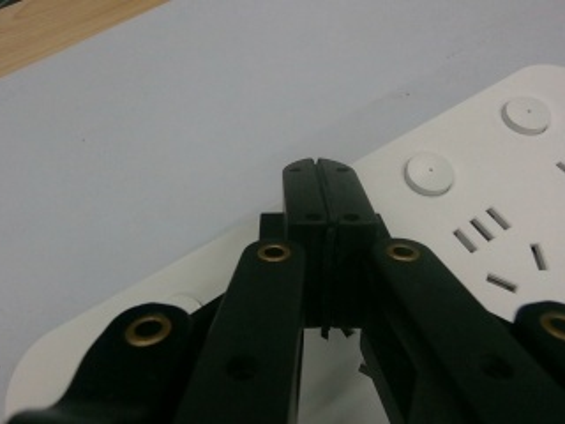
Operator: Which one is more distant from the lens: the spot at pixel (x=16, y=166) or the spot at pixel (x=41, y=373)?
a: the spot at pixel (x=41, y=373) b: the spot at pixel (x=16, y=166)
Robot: b
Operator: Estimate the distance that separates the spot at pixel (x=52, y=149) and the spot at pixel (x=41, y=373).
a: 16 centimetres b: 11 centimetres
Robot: b
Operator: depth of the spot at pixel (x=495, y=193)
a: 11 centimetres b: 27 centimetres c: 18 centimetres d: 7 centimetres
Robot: a
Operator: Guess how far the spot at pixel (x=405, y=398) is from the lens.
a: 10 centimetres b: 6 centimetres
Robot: b
